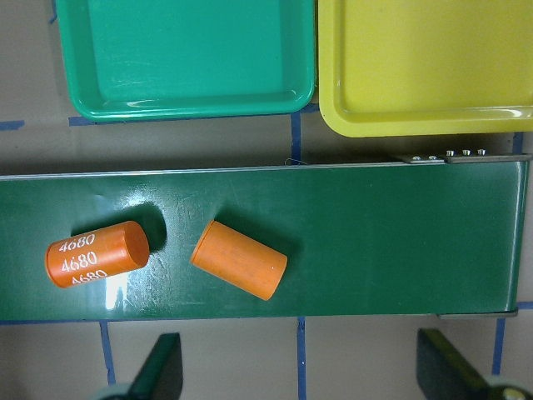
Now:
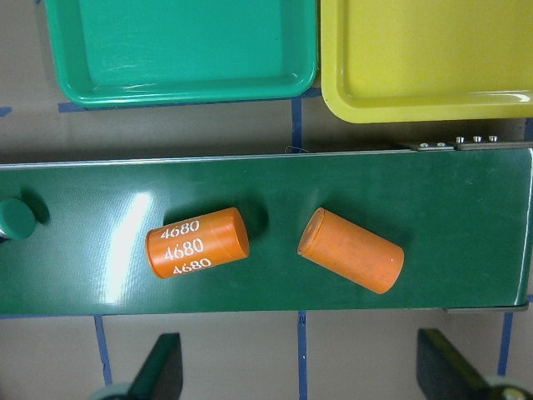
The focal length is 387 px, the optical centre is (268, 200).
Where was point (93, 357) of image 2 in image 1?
[98, 362]
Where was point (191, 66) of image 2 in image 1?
[196, 83]
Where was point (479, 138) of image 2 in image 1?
[468, 152]
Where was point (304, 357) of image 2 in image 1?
[303, 362]
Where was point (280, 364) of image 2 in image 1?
[279, 369]
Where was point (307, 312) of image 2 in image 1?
[306, 319]
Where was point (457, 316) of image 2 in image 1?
[451, 322]
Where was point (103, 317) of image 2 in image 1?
[108, 324]
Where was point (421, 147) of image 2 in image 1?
[414, 160]
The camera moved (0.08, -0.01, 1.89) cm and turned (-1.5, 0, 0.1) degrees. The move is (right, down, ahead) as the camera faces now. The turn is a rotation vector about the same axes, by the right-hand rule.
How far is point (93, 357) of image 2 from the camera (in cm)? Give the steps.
Same point in image 1: (98, 362)
Lens distortion: small
Without the rotation = (98, 362) rotated by (1.5, 0, -0.1) degrees = (100, 351)
Disparity in x = 100 - 93 = 7 px, too small to triangulate
Depth by eye ≈ 47.9 cm
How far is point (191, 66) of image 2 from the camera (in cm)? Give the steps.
Same point in image 1: (196, 83)
Lens distortion: small
Without the rotation = (196, 83) rotated by (1.5, 0, -0.1) degrees = (195, 72)
Disparity in y = 72 - 66 = 6 px, too small to triangulate
Depth by eye ≈ 38.9 cm
